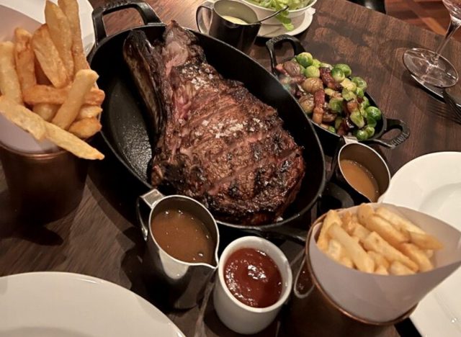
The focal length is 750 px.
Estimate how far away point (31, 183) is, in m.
0.642
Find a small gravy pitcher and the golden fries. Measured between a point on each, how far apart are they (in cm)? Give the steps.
Small gravy pitcher: pixel (170, 267), depth ≈ 62.4 cm
Golden fries: pixel (376, 241), depth ≈ 59.5 cm
Gap in the image plane ≈ 16.8 cm
Depth gap = 62.4 − 59.5 = 2.9 cm
Straight-line distance = √(gap in the image plane² + depth gap²) = √(16.8² + 2.9²) = 17.0 cm
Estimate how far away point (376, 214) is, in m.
0.614
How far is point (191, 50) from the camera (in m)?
0.841
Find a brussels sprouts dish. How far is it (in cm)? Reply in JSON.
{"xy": [330, 95], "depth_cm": 90.4}
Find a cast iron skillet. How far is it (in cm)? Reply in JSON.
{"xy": [332, 137], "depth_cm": 84.2}
